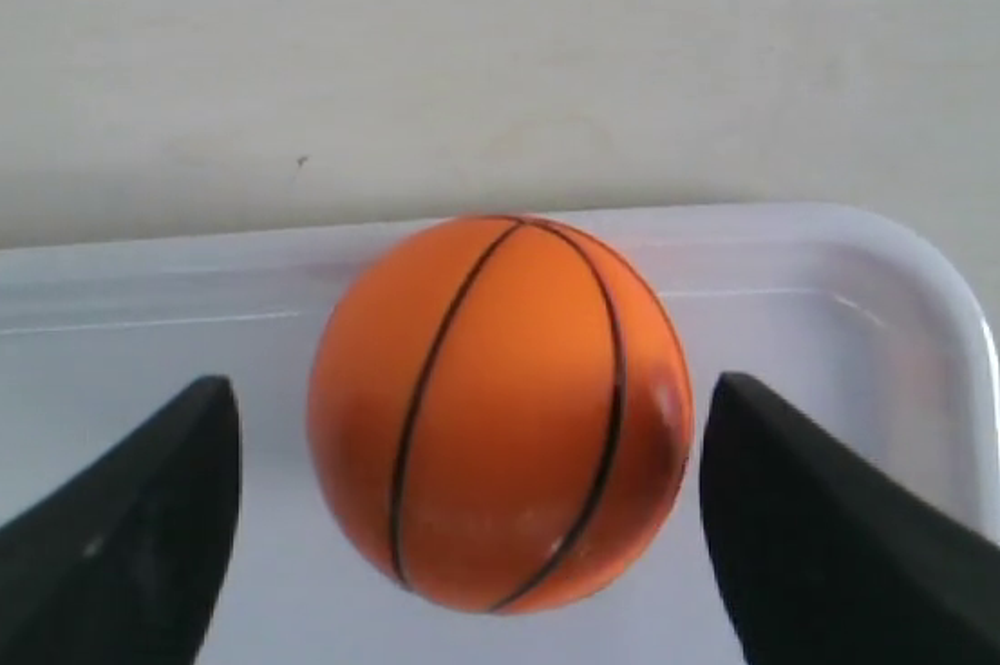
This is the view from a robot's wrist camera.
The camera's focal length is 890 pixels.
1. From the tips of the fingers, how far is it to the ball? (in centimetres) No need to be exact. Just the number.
1
